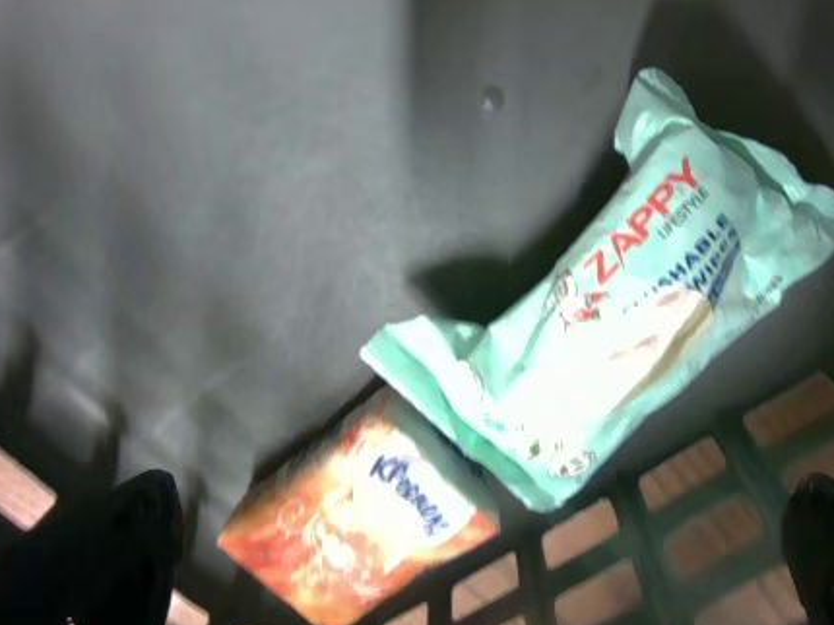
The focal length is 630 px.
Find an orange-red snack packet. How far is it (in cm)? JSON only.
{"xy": [371, 509], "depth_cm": 18.3}
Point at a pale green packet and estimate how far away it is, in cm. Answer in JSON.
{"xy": [536, 387], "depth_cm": 15.8}
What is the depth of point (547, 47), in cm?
16.4
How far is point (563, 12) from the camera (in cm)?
16.1
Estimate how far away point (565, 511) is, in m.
0.199
